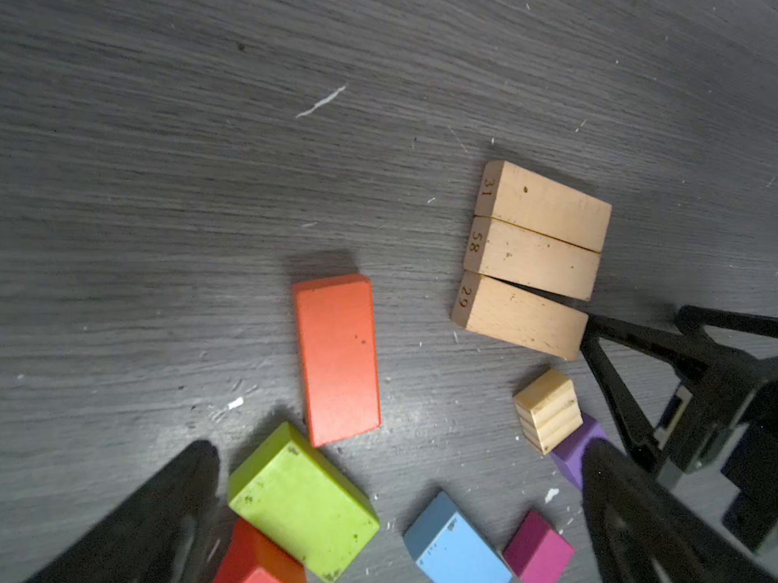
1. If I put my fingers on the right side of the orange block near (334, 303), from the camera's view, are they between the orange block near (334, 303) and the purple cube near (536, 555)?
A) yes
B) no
A) yes
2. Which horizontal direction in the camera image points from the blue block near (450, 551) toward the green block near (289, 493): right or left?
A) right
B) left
B) left
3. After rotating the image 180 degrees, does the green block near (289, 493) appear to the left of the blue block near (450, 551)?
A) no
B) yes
A) no
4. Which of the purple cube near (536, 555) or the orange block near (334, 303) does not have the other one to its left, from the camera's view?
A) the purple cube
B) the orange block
B) the orange block
